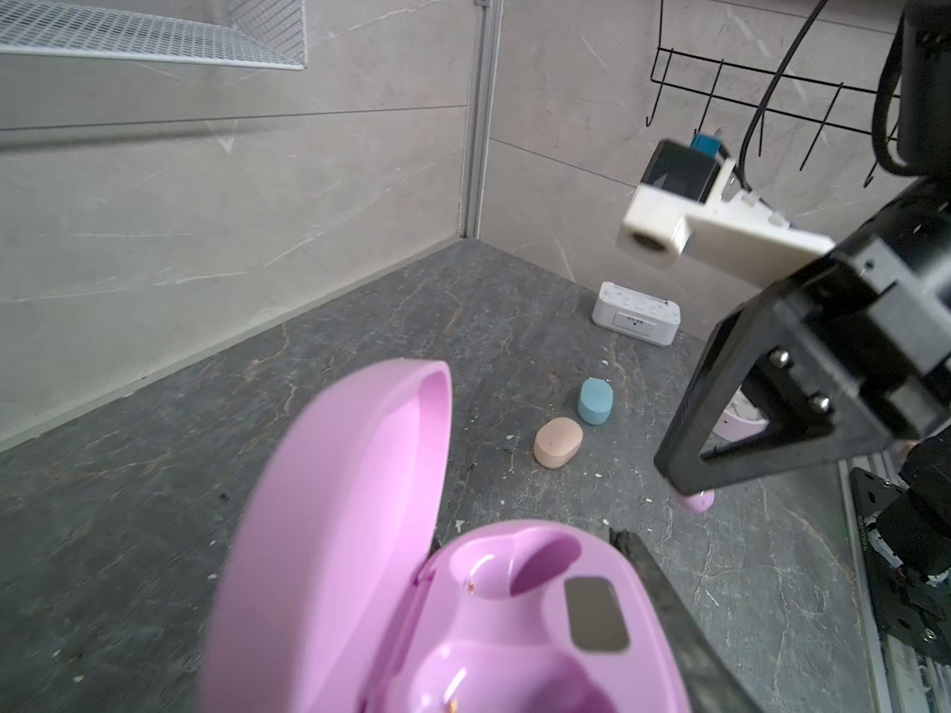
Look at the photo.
### 0.16 metres wide hole, the white box pass or not
Format: JSON
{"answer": true}

### Check which of the open lilac charging case at pixel (457,586) and the closed light blue case at pixel (596,400) is farther from the camera. Format: JSON
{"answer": "closed light blue case"}

### For this image, determine the depth of the closed peach case at pixel (558,440). Report lengths in m. Format: JSON
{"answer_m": 0.428}

### Tell me the distance between the camera and the white box. Report lengths in m. Format: JSON
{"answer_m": 0.650}

### What's the real length of the white box, longest dimension, in m? Format: JSON
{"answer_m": 0.139}

